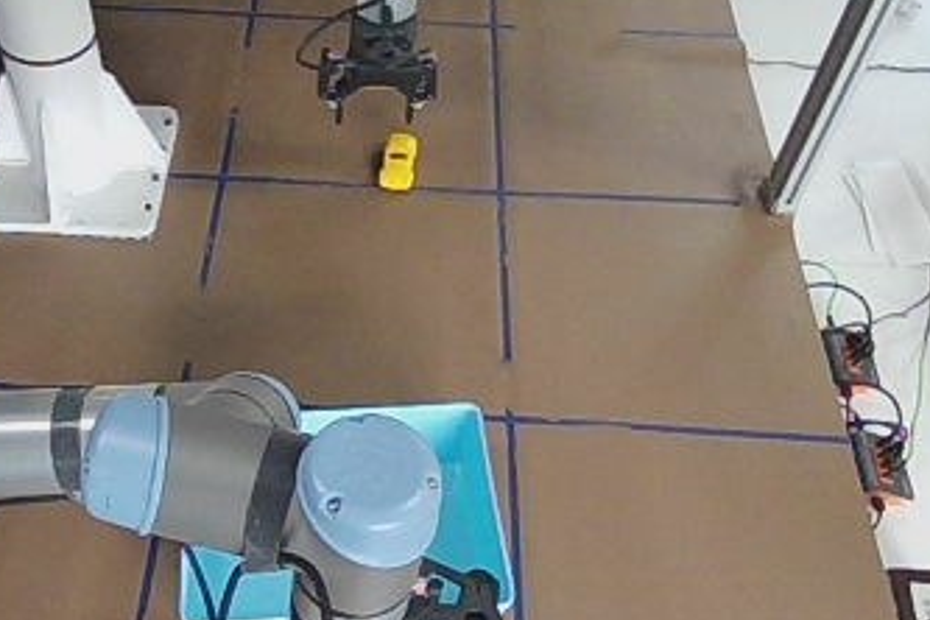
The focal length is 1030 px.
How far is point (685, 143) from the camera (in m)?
1.53
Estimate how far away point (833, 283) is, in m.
1.49
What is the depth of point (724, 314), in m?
1.34
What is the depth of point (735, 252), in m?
1.40
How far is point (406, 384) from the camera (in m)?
1.27
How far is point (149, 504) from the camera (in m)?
0.55
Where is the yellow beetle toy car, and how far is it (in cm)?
(397, 174), 145.9 cm
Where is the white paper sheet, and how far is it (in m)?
(903, 224), 1.564 m
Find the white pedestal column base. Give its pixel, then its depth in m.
(65, 146), 1.373 m
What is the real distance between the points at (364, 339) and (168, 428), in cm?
77.7
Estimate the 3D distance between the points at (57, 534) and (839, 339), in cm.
104.6
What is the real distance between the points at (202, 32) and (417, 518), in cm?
138.1
